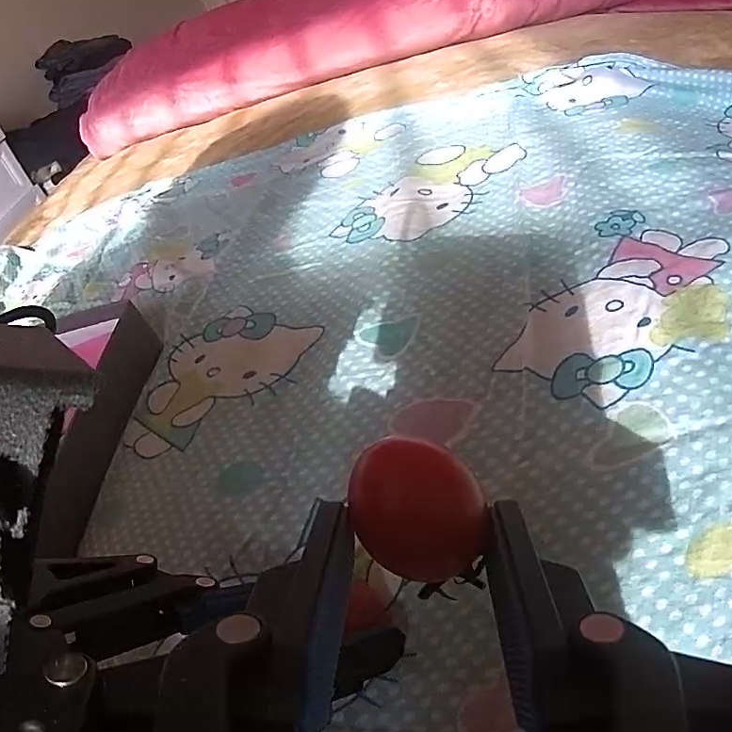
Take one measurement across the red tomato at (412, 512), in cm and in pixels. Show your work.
Real size ~ 2.4 cm
Endpoints: (370, 555), (461, 464)
Apparent size = sqrt((461 - 370)**2 + (555 - 464)**2) = 129 px
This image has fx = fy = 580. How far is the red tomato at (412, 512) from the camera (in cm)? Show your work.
Distance = focal length * real size / apparent size = 580 * 2.4 / 129 = 10.8 cm
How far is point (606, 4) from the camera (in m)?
0.57
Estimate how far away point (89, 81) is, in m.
1.78
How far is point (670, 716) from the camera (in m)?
0.06
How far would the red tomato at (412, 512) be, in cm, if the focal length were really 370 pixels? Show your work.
Distance = focal length * real size / apparent size = 370 * 2.4 / 129 = 6.9 cm
